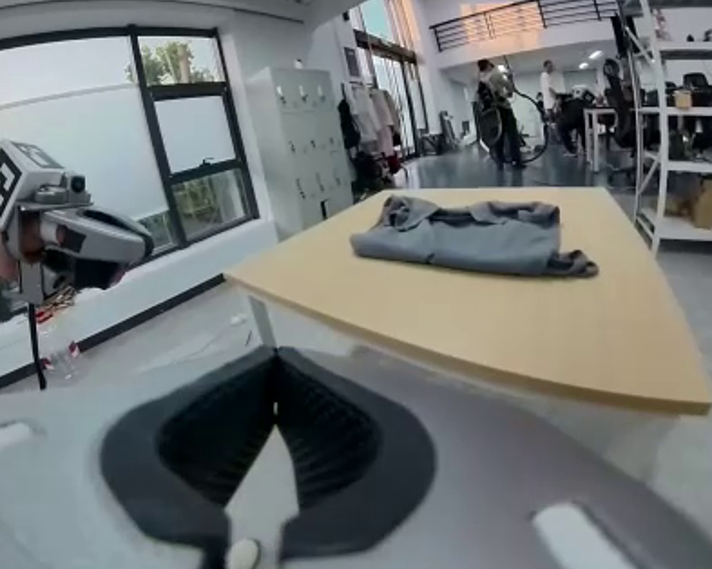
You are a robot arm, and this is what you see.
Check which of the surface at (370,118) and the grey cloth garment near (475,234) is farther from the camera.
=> the surface at (370,118)
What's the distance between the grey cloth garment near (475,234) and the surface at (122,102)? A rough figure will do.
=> around 2.7 meters
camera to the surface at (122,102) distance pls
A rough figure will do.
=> around 1.4 meters
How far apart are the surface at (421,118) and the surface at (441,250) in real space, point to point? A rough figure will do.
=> around 6.9 meters
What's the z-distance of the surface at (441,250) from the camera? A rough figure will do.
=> around 0.6 meters
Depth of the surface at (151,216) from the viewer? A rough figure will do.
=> around 1.9 meters
